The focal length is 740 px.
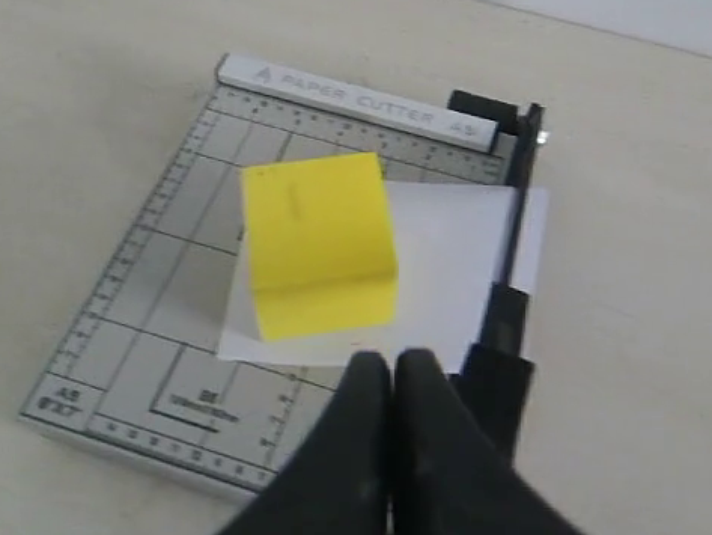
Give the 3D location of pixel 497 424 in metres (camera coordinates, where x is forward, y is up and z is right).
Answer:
(0.218, -0.045, 0.041)

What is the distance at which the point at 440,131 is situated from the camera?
0.40 metres

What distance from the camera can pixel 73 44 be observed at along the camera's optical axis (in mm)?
492

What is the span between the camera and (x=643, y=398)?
37.6 centimetres

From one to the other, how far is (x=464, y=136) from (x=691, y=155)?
0.15 meters

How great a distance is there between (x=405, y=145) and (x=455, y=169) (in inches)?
1.24

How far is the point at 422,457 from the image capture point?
0.285 ft

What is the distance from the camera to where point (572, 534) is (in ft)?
0.23

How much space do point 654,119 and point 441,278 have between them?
19.6 cm

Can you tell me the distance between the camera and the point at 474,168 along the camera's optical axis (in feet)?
1.30

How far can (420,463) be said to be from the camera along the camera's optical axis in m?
0.09

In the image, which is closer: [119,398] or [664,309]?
[119,398]

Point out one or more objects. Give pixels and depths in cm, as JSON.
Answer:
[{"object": "handle", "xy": [497, 382], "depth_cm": 22.3}, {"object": "cube", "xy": [319, 243], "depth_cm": 30.9}]

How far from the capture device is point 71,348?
0.35 metres

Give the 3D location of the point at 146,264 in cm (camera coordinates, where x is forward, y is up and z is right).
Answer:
(37.3, 0.2, -10.2)

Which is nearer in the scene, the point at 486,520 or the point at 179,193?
the point at 486,520

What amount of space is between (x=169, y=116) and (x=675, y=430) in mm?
337

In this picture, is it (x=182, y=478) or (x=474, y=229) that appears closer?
(x=182, y=478)
